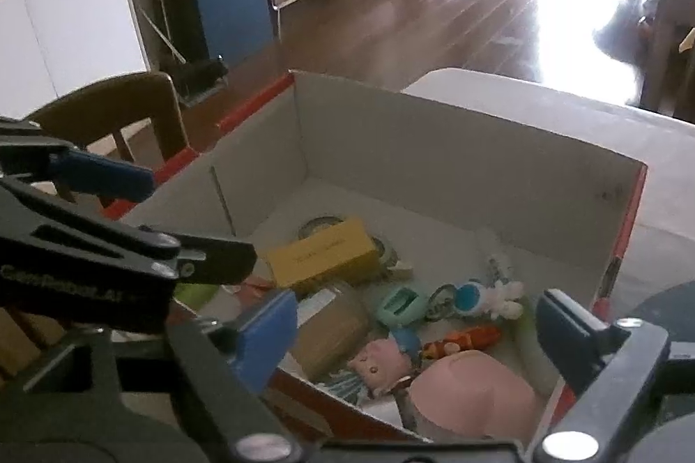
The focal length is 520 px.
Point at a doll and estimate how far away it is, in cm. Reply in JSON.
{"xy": [378, 364], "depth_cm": 28.8}
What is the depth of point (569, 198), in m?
0.336
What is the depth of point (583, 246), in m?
0.351
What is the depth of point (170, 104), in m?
0.661
